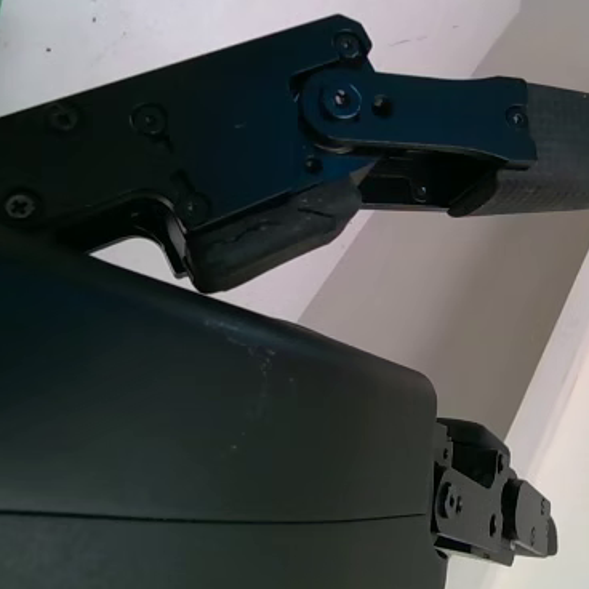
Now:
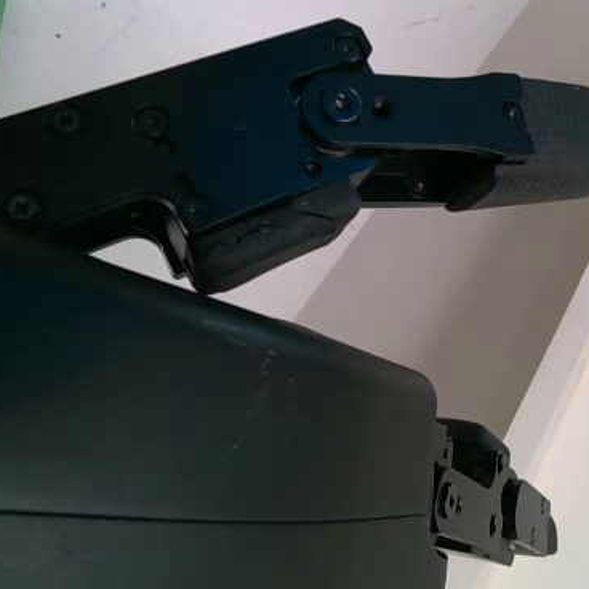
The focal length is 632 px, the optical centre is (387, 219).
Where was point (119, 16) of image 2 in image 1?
[109, 31]
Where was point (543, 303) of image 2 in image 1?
[532, 319]
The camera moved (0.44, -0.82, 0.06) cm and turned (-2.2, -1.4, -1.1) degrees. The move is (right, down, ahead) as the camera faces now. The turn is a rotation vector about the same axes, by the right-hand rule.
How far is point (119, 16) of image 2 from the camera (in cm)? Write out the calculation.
Same point in image 1: (109, 31)
Lens distortion: small
With the camera's turn undone = (109, 31) rotated by (2.2, 1.4, 1.1) degrees = (128, 1)
Disparity in y = 1 − 16 = -15 px
Pixels from centre = 1 − 219 = -218 px
Depth = (focal length × move down − pixels from centre × move ahead) ÷ disparity = (632 × (-0.82) − (-218) × 0.06) ÷ (-15) = (-518.24 − (-13.08)) ÷ (-15) = -505.16 ÷ (-15) = 33.7 cm
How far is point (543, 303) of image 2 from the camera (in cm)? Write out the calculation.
Same point in image 1: (532, 319)
Lens distortion: small
With the camera's turn undone = (532, 319) rotated by (2.2, 1.4, 1.1) degrees = (546, 298)
Disparity in y = 298 − 303 = -5 px, too small to triangulate
Depth by eye ≈ 105.3 cm
